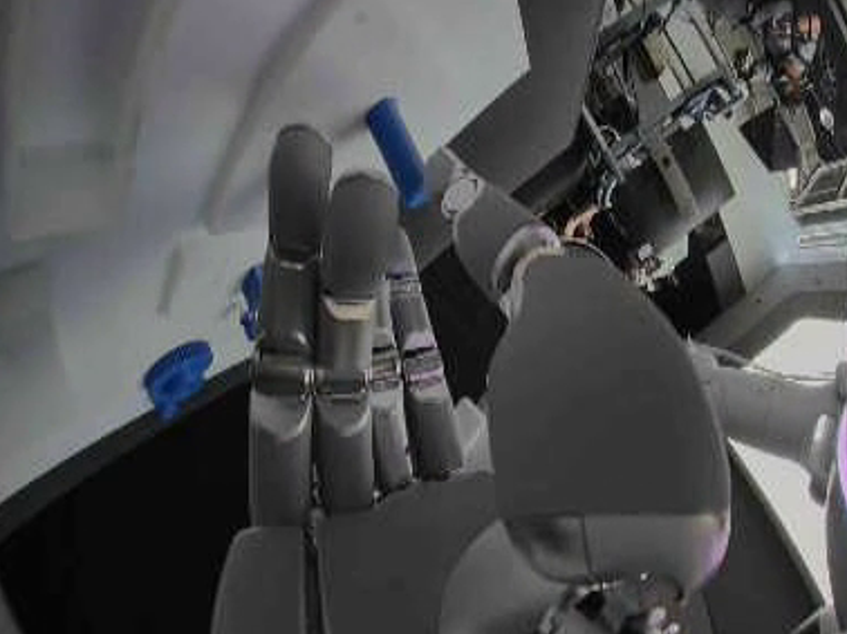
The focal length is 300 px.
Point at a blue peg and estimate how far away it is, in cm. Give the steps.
Position in the image: (397, 153)
Edge pixels: (377, 104), (422, 204)
Size in pixels = √((422 − 377)² + (204 − 104)²) = 110 px
Real size ≈ 4.5 cm
Distance from the camera = focal length × real size ÷ size in pixels = 300 × 4.5 ÷ 110 = 12.3 cm
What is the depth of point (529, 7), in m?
0.140
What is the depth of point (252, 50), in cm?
6.5
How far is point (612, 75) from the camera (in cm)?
104.3
